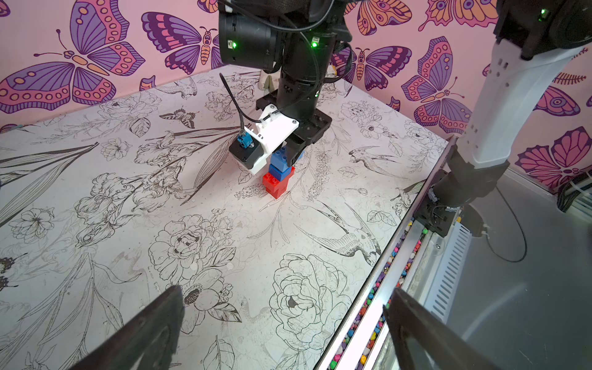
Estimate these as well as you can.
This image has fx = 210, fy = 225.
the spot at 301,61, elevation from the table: 10.3 inches
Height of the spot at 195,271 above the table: 0.0 inches
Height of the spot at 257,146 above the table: 7.3 inches
